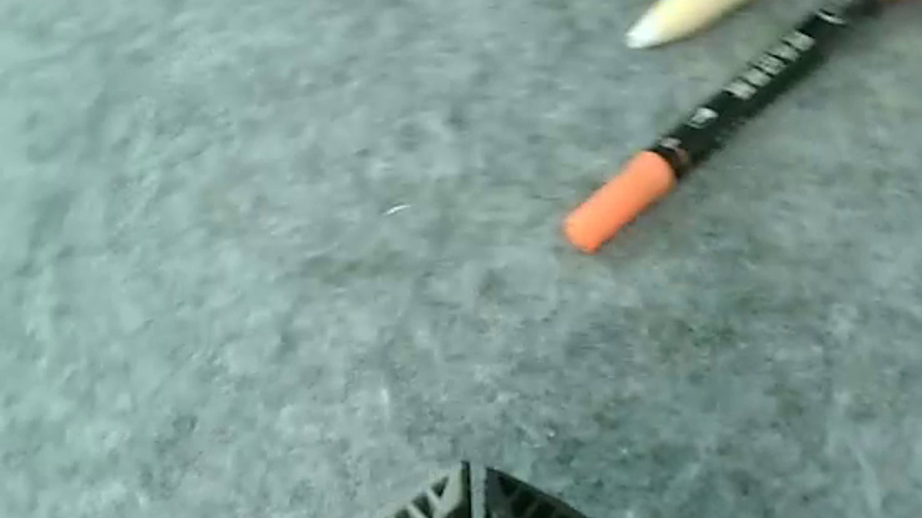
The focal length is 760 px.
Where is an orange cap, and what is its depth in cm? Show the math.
Position in the image: (647, 177)
Opposite edges: (569, 239), (666, 162)
Apparent span = √((666 - 569)² + (239 - 162)²) = 124 px
True span ≈ 2.4 cm
Distance from the camera = focal length · true span / apparent span = 760 · 2.4 / 124 = 14.7 cm
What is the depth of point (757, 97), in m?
0.154
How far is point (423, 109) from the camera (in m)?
0.158
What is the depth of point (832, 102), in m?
0.158
